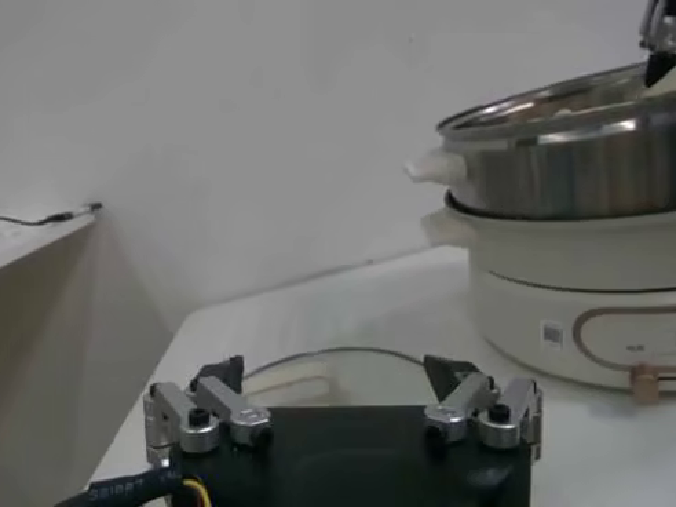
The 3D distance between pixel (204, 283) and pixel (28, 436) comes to fifty centimetres.
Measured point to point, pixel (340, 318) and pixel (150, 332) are forty centimetres apart.
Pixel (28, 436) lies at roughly eighty-five centimetres from the camera.
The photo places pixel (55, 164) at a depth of seventy centimetres.
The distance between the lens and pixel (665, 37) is forty-three centimetres.
